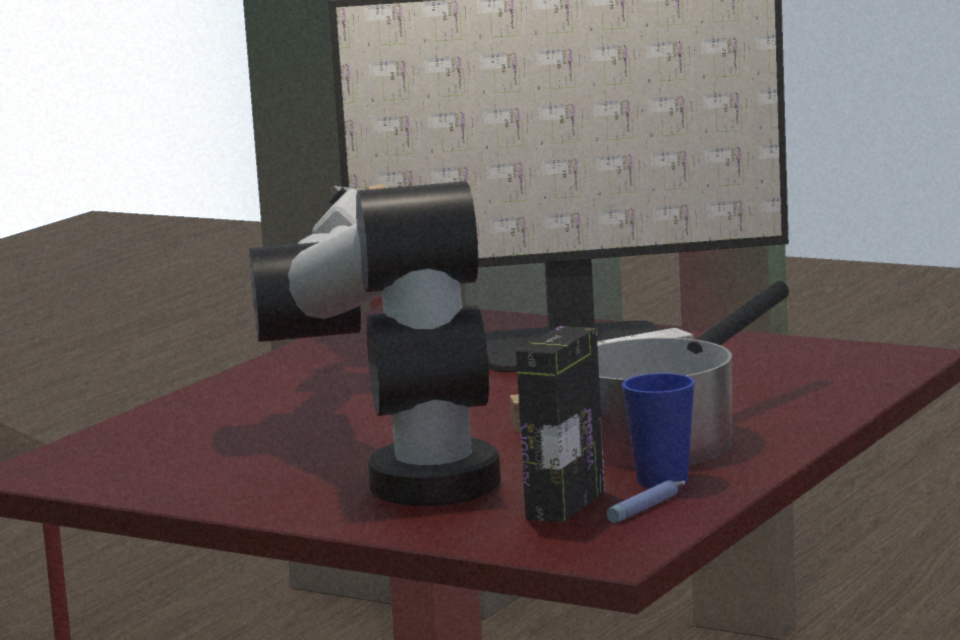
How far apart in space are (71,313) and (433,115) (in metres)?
4.413

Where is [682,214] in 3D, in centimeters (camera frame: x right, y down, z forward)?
(24.5, -12.7, 295.2)

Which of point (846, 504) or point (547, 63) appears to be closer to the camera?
point (547, 63)

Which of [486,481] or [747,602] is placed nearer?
[486,481]

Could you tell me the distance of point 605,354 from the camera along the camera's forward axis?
2.624 m

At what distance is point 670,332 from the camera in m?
2.861

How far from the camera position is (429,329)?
7.906 feet

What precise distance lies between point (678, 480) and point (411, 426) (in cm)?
27.1

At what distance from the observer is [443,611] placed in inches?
159.74

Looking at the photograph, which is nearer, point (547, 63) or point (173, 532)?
point (173, 532)

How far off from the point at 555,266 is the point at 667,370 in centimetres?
36.5

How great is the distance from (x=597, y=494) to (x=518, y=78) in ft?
2.195

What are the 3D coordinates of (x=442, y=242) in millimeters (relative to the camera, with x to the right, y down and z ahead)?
(-37, -76, 2398)

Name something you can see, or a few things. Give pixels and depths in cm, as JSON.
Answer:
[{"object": "marker", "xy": [643, 501], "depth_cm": 235.8}, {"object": "cup", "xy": [660, 425], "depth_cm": 240.8}]

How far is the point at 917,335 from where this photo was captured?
634.3 centimetres

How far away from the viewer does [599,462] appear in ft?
7.923

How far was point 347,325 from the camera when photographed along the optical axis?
2.620 metres

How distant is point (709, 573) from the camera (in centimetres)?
437.8
